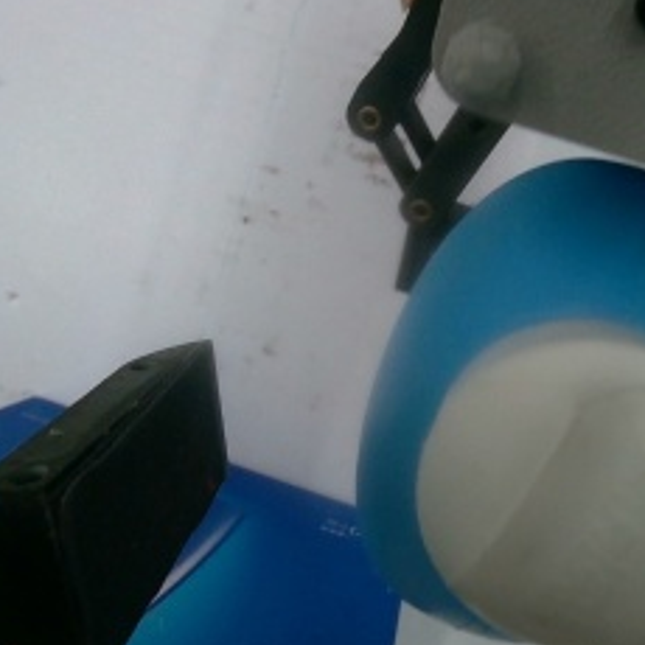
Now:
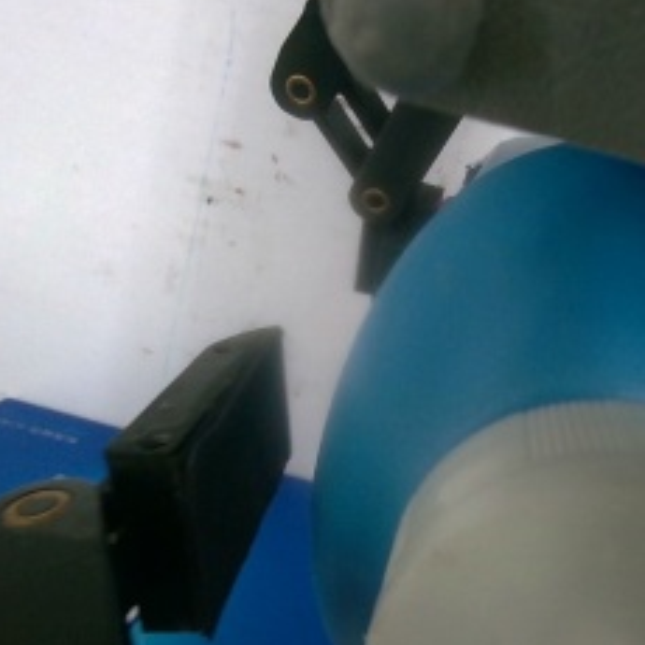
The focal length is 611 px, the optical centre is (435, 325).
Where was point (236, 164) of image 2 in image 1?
[274, 187]
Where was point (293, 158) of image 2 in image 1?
[327, 185]
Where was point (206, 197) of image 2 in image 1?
[243, 217]
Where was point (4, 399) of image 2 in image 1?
[30, 397]
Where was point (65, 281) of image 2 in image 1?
[103, 288]
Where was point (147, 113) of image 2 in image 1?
[195, 137]
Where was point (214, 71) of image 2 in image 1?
[261, 103]
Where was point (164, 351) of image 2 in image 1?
hidden
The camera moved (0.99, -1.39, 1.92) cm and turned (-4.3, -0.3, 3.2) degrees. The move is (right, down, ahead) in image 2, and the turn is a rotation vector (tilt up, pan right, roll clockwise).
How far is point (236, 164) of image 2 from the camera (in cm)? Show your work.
Match in image 1: (274, 187)
Lens distortion: small
Corrected for the turn = (274, 187) rotated by (4.3, 0.3, -3.2) degrees = (265, 148)
Parallax in x = 265 - 236 = 29 px
Pixels from centre = 265 - 435 = -170 px
Depth = (focal length * move right - pixels from centre * move ahead) / parallax = (611 * 0.99 - (-170) * 1.92) / 29 = (604.89 - (-326.4)) / 29 = 931.29 / 29 = 32.1 cm
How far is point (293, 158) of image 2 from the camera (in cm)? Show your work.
Match in image 1: (327, 185)
Lens distortion: small
Corrected for the turn = (327, 185) rotated by (4.3, 0.3, -3.2) degrees = (319, 142)
Parallax in x = 319 - 293 = 26 px
Pixels from centre = 319 - 435 = -116 px
Depth = (focal length * move right - pixels from centre * move ahead) / parallax = (611 * 0.99 - (-116) * 1.92) / 26 = (604.89 - (-222.72)) / 26 = 827.61 / 26 = 31.8 cm
